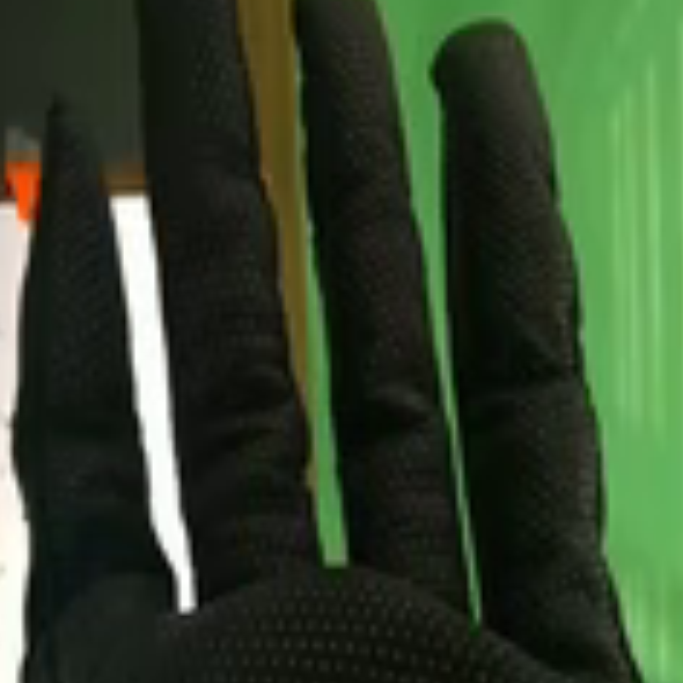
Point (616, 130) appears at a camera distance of 114.4 cm.
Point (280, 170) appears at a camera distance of 42.5 cm.
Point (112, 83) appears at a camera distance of 25.9 cm.
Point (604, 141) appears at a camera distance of 115.2 cm.
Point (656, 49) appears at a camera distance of 110.8 cm.
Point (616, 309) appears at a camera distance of 117.7 cm.
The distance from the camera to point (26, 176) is 21.4 cm.
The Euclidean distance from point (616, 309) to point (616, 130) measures 18.0 cm.
